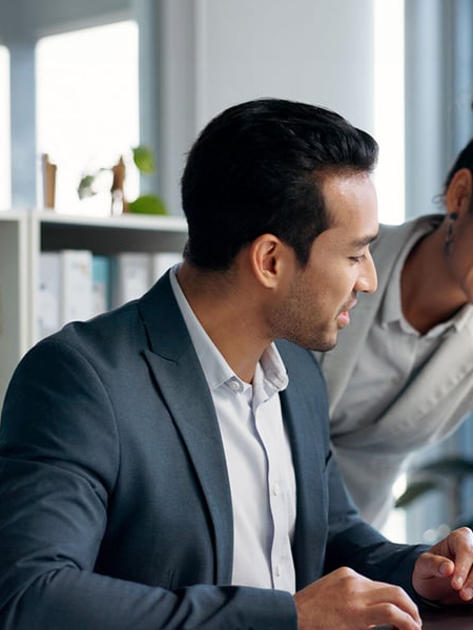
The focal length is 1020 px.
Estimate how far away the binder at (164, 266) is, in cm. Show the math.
Edges: (152, 277), (181, 254)
True span ≈ 9.5 cm
Apparent span = √((181 - 152)² + (277 - 254)²) = 37 px
Distance from the camera = focal length × true span / apparent span = 1020 × 9.5 / 37 = 261.9 cm
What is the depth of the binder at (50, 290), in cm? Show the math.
Edges: (48, 252), (48, 335)
True span ≈ 20.3 cm
Apparent span = 335 - 252 = 83 px
Distance from the camera = focal length × true span / apparent span = 1020 × 20.3 / 83 = 249.5 cm
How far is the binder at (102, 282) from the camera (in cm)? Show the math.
Edges: (101, 255), (101, 313)
True span ≈ 14.9 cm
Apparent span = 313 - 255 = 58 px
Distance from the camera = focal length × true span / apparent span = 1020 × 14.9 / 58 = 262.0 cm
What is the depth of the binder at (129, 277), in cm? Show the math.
Edges: (125, 252), (125, 303)
True span ≈ 13.2 cm
Apparent span = 303 - 252 = 51 px
Distance from the camera = focal length × true span / apparent span = 1020 × 13.2 / 51 = 264.0 cm
